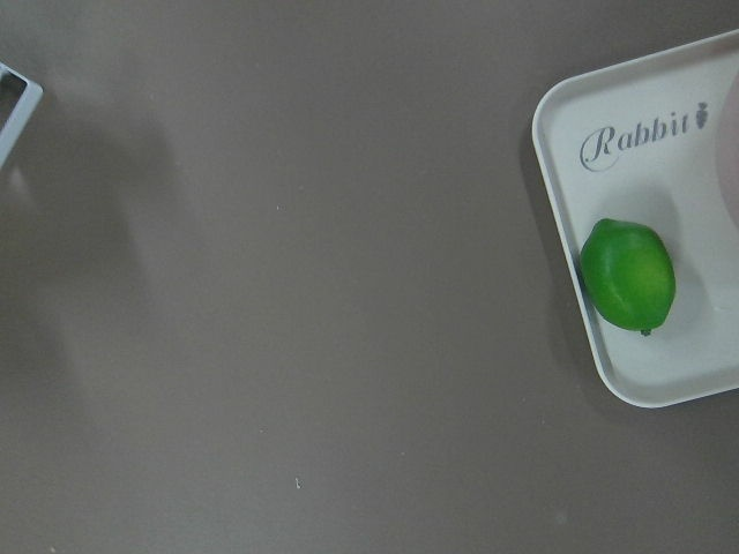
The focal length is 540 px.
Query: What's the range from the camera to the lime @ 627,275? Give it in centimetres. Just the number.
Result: 30.8
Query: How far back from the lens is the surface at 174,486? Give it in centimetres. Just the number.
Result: 37.4
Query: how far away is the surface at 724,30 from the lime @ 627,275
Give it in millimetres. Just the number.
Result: 187
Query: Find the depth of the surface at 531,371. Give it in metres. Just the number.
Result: 0.360
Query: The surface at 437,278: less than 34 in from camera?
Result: Yes.
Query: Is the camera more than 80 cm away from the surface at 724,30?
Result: No.
